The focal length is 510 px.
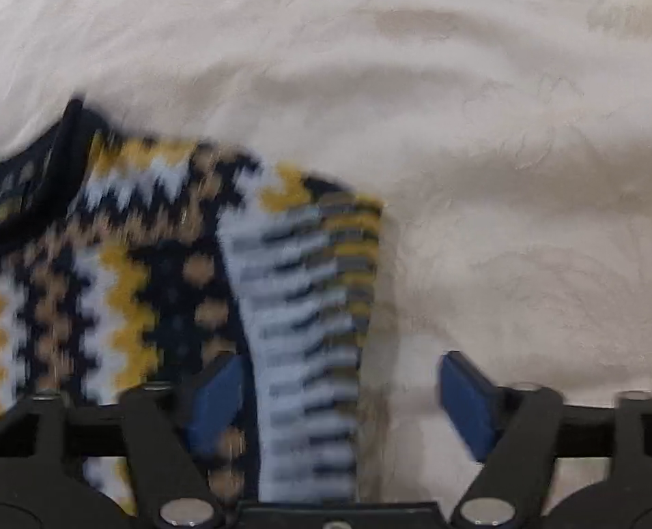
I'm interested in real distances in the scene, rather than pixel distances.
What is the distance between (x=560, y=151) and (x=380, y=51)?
84mm

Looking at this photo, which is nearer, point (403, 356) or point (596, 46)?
point (403, 356)

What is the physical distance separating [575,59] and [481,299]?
113mm

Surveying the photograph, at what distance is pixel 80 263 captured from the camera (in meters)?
0.173

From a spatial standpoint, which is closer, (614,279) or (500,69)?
(614,279)

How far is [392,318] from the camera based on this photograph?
147 mm

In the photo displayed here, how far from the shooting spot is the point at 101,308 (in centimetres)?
16.5

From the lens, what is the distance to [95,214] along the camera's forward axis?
181mm

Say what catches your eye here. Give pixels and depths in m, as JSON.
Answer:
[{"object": "sweater", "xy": [74, 290], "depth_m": 0.169}, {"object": "bedspread", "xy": [539, 106], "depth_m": 0.172}]

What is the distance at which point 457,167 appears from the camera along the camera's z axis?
167 mm

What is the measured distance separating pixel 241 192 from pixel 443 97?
0.269 feet

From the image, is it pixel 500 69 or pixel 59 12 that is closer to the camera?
pixel 500 69

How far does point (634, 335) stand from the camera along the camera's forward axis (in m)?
0.130

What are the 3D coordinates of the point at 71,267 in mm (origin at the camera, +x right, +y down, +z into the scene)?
(-93, 1, 173)

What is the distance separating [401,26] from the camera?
205mm

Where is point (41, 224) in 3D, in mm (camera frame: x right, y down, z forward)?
(-114, -16, 186)

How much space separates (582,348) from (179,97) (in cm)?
17.7

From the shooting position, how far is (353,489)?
12.7 cm
